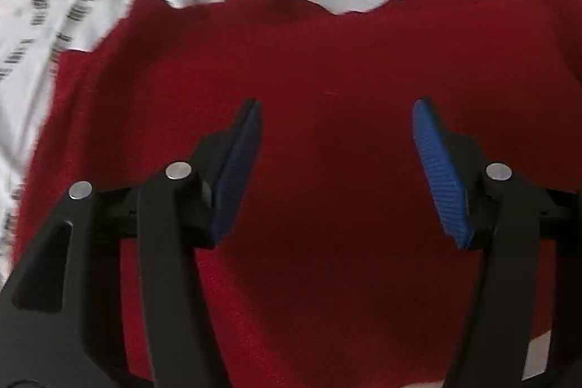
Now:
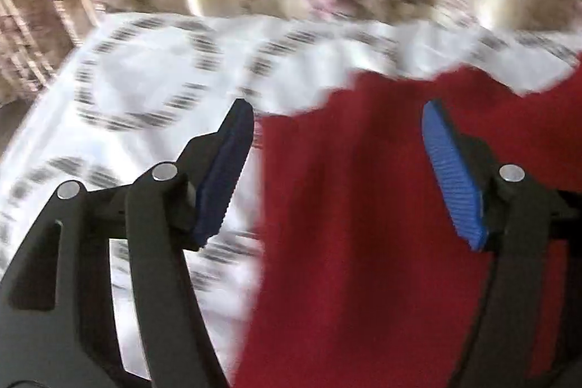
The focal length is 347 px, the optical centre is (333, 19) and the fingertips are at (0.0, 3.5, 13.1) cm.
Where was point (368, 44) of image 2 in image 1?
out of view
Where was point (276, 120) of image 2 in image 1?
[70, 54]
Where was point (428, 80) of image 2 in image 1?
[218, 2]
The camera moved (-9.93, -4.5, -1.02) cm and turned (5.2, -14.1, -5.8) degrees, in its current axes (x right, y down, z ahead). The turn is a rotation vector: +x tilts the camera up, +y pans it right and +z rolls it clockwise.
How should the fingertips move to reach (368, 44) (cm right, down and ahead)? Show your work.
Match in image 1: out of view, so can't triangulate
Estimated depth ≈ 33.3 cm
Right of the camera = (x − centre x) × depth / focal length = (368 − 333) × 33.3 / 347 = 3.4 cm
Down from the camera = (y − centre y) × depth / focal length = (44 − 19) × 33.3 / 347 = 2.4 cm
Offset = (right, down, depth) − fingertips = (3.4, 2.4, 33.3) − (0.0, 3.5, 13.1) = (3.4, -1.1, 20.2) cm
Would closing now pinch that exact spot? no
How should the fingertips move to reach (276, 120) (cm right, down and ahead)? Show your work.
Match in image 1: (70, 54)
Lens distortion: too large to triangulate
Estimated depth ≈ 24.2 cm
Right of the camera ≈ -4.1 cm
Down from the camera ≈ 7.3 cm
Offset = (right, down, depth) − fingertips = (-4.1, 7.3, 24.2) − (0.0, 3.5, 13.1) = (-4.1, 3.8, 11.1) cm
Would closing now pinch that exact spot? no
